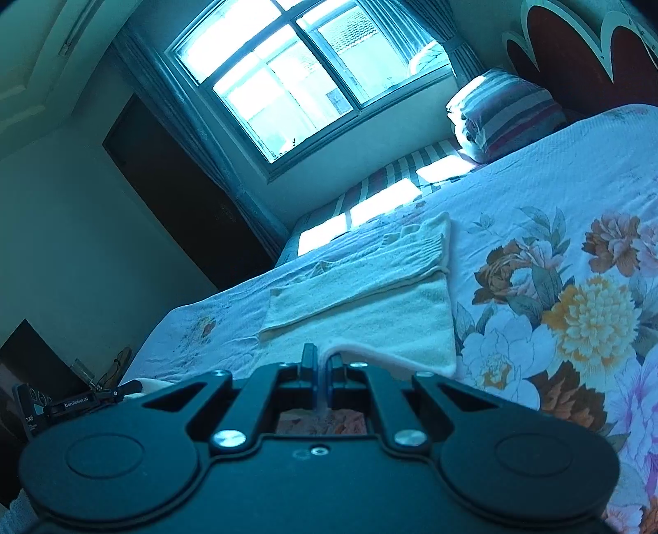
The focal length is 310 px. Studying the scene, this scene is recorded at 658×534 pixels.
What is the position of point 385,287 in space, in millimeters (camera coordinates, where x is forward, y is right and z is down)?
(470, 99, 11)

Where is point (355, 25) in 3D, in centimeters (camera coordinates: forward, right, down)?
(152.8, 22.5, -171.5)

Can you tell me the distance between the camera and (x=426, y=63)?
176.4 cm

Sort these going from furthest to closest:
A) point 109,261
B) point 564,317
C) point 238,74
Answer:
point 109,261
point 238,74
point 564,317

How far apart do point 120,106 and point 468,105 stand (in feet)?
9.05

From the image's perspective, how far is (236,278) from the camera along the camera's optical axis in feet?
9.46

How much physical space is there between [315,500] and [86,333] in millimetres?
2574

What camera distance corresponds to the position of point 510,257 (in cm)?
34.8

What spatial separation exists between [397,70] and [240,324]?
1.94 m

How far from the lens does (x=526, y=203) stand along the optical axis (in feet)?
1.29

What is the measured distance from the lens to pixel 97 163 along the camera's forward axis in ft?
7.35

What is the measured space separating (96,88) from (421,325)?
3.29m

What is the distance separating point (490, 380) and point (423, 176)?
145.8 cm

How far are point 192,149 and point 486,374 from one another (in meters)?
2.34

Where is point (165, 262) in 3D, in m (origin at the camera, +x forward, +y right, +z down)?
(2.683, -1.502, -0.171)

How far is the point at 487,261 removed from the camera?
1.230 feet

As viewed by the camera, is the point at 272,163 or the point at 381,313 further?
the point at 272,163

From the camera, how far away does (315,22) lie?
1544 mm

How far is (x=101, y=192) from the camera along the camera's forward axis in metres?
2.24

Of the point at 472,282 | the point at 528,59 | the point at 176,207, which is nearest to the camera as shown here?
the point at 472,282

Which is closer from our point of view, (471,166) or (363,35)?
(471,166)

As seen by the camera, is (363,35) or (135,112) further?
(135,112)

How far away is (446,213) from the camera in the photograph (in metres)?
0.50
